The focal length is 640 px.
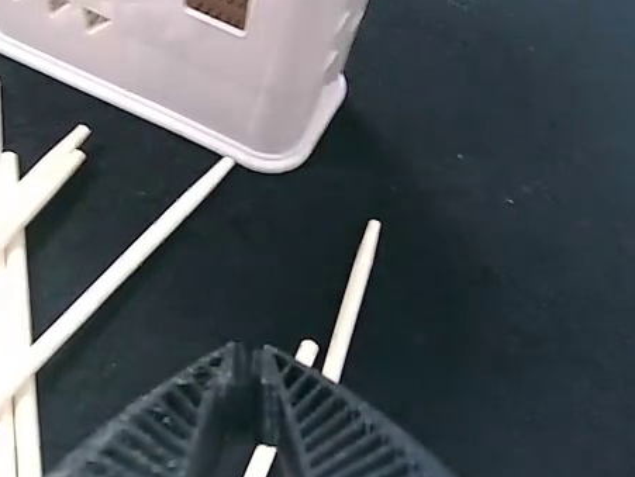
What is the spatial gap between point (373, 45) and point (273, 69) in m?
0.093

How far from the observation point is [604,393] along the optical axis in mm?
209

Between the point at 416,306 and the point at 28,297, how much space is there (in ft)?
0.400

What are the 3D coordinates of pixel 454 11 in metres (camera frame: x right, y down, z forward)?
(0.061, -0.102, 0.294)

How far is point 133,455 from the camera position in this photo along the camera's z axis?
9.6 cm

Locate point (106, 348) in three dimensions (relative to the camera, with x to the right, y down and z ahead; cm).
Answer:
(-6.3, 3.3, 18.6)

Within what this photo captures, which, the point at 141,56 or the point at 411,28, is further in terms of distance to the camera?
the point at 411,28

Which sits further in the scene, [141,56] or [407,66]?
[407,66]

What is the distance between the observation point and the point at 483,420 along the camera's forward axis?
0.197 meters

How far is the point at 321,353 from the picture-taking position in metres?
0.197

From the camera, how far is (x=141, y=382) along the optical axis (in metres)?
0.184

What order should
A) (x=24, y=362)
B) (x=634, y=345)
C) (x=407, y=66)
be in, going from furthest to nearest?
(x=407, y=66), (x=634, y=345), (x=24, y=362)

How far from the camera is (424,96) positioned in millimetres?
263

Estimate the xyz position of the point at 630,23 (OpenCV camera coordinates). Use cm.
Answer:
(14.9, -10.3, 31.6)

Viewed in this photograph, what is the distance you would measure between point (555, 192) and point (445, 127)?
1.91 inches

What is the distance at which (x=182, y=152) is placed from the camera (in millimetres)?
226

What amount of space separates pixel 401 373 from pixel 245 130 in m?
0.096

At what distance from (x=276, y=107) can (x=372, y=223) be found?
0.052 metres

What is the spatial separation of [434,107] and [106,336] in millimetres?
155

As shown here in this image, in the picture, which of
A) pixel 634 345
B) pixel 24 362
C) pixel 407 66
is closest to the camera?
pixel 24 362

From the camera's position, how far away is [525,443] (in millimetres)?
195

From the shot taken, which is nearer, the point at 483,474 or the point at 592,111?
the point at 483,474

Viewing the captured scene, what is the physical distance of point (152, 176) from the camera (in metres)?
0.219
